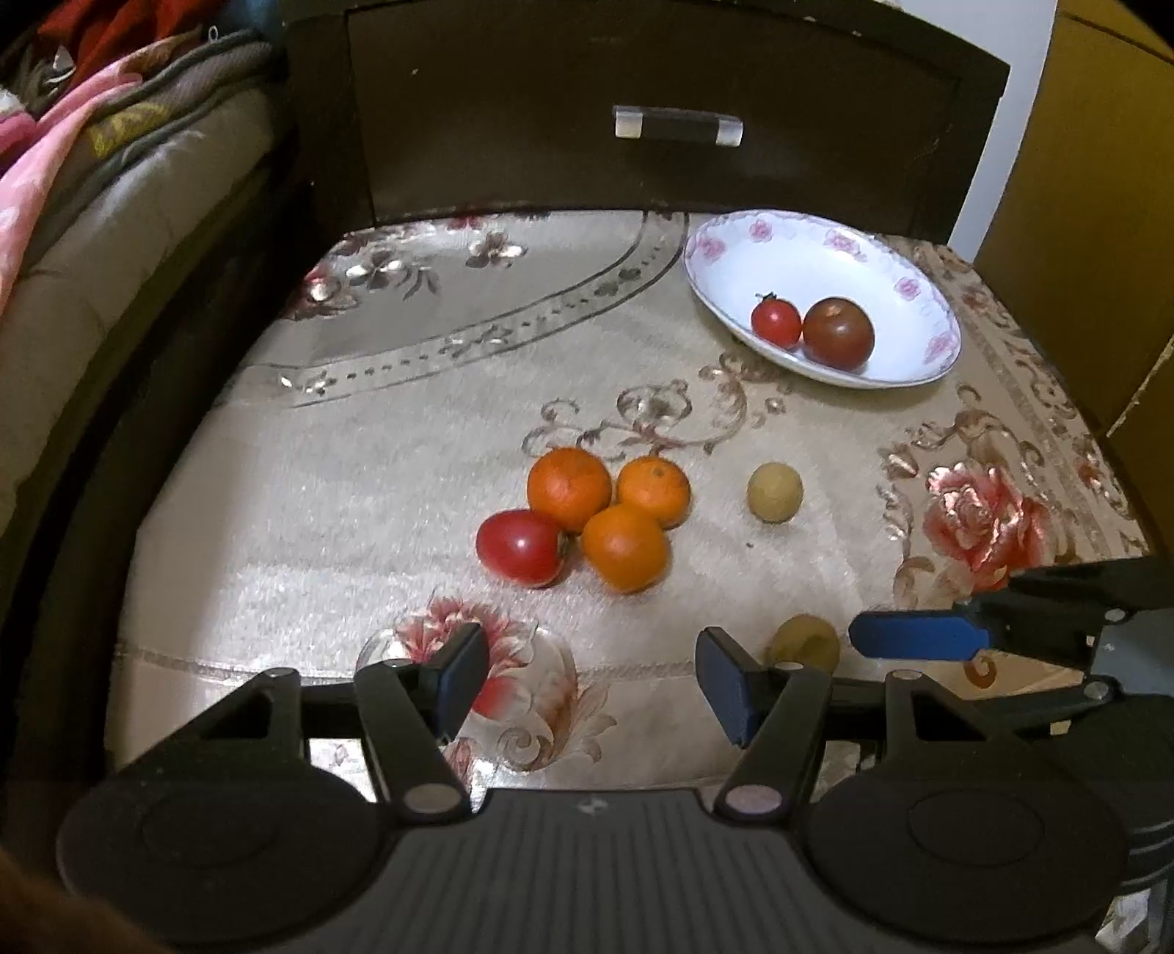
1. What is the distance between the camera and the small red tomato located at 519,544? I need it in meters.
about 0.196 meters
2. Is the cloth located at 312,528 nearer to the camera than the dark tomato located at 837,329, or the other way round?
the cloth
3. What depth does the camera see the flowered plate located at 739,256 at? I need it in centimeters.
about 33.0 centimeters
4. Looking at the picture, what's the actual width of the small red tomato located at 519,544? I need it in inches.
about 1.3 inches
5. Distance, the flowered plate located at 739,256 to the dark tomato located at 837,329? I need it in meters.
about 0.111 meters
